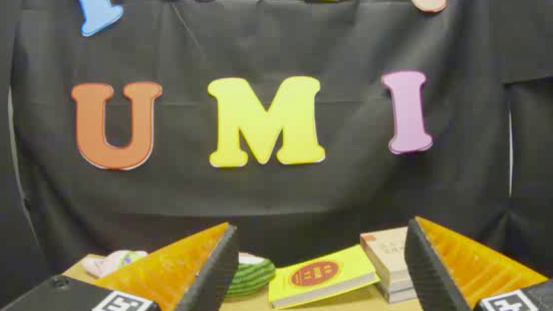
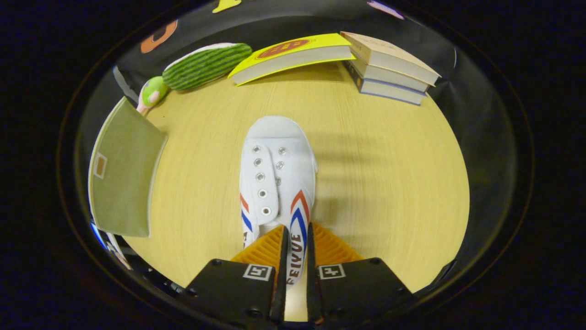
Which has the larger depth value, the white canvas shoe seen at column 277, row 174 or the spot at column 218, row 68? The spot at column 218, row 68
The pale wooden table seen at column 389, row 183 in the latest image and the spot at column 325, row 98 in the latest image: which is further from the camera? The spot at column 325, row 98 in the latest image
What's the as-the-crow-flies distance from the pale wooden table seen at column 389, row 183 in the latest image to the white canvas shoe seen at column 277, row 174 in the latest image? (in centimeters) 16.5 centimetres
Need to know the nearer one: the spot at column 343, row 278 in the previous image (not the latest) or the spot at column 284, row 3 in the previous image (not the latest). The spot at column 343, row 278 in the previous image (not the latest)
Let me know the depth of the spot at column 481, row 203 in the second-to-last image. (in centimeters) 101.1 centimetres
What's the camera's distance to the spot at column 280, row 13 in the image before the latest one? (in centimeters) 93.2 centimetres
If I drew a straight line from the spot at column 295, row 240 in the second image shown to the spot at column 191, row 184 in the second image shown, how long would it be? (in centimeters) 19.0 centimetres
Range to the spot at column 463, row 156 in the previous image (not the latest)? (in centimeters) 100.2 centimetres
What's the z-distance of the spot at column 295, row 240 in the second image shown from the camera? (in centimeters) 12.5 centimetres
